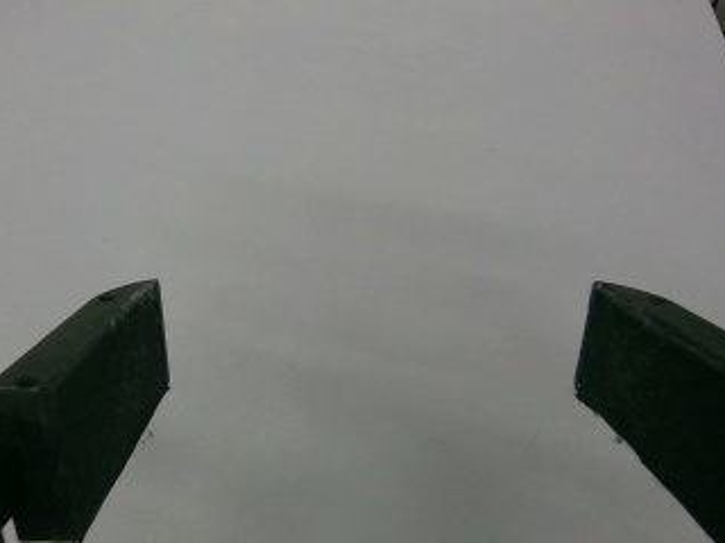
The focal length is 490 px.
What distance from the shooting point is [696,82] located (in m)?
0.235

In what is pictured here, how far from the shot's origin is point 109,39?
22.3 cm

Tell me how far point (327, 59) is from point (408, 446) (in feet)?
0.573

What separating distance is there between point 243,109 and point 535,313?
137mm

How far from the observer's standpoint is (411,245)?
0.542 feet

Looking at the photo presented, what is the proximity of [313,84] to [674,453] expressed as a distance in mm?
187

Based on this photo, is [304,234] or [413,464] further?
[304,234]

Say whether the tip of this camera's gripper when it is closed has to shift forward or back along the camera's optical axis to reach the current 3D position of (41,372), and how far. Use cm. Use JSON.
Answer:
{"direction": "back", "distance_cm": 5.4}

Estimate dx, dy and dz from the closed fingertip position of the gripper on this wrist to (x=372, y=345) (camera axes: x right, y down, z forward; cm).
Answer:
(0.2, 1.5, 3.0)

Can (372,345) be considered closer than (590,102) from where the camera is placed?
Yes

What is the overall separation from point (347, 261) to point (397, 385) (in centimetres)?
4.4

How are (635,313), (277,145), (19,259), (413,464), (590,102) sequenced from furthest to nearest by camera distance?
(590,102) > (277,145) > (19,259) > (413,464) > (635,313)

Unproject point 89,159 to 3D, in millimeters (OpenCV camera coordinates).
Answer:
(-102, -42, 177)

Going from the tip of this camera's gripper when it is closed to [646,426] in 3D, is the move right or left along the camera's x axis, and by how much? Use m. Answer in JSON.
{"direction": "right", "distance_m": 0.044}

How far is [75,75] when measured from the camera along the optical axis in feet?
0.673

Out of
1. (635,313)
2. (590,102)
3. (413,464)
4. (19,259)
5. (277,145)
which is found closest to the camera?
(635,313)

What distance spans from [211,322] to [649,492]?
0.123 m

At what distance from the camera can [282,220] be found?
16.7 cm

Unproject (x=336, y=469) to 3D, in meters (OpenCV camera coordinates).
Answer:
(-0.007, 0.049, 0.122)

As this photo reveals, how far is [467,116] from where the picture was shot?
0.681 feet

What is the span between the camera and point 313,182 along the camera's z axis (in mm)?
179

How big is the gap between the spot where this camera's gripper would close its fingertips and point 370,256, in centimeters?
5.0

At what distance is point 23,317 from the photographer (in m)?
0.137

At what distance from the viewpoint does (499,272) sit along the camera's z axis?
6.38 inches

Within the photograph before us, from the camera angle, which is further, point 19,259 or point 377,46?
point 377,46

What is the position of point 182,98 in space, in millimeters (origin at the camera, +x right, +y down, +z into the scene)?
(-76, -73, 201)

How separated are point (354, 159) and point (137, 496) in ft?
0.431
